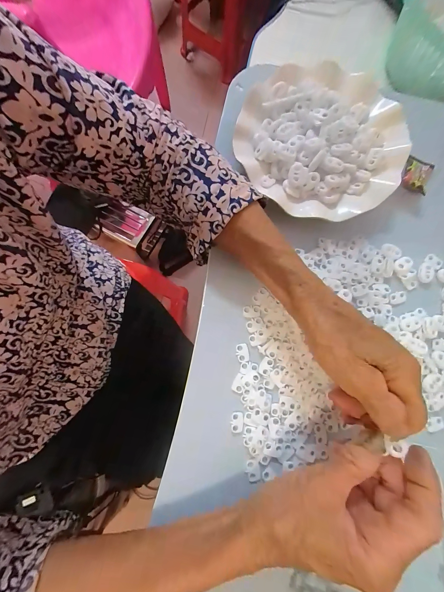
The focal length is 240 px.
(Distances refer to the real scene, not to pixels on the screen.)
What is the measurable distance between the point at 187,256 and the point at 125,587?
922 millimetres

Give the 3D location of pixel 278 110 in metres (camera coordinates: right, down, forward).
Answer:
(0.064, -0.210, 0.275)

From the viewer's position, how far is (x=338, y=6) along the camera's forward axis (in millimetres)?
447

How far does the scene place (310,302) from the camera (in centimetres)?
18.7

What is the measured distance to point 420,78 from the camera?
363 millimetres

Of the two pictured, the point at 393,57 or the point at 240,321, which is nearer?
the point at 240,321

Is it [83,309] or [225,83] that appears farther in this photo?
[225,83]

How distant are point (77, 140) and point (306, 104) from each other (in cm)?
24.5

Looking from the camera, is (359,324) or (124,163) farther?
(124,163)

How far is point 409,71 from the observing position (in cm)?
36.5

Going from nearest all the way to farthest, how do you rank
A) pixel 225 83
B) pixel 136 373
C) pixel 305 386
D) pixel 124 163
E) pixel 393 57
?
pixel 124 163, pixel 305 386, pixel 136 373, pixel 393 57, pixel 225 83

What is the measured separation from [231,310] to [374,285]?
6.24 inches

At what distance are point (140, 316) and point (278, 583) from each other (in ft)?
1.11

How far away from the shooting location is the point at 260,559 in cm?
16.3

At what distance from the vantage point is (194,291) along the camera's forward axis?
1015 millimetres

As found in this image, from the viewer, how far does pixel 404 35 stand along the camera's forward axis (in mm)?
416

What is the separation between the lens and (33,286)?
0.716 ft

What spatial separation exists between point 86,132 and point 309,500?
0.30 metres

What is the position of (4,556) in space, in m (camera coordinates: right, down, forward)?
(-0.177, 0.211, 0.197)

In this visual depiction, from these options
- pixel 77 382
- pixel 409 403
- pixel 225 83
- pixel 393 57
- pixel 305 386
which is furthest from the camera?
pixel 225 83

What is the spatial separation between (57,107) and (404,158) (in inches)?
12.88

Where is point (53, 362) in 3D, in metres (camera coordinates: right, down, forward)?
(-0.208, 0.082, 0.299)

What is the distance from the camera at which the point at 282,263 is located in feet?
0.66
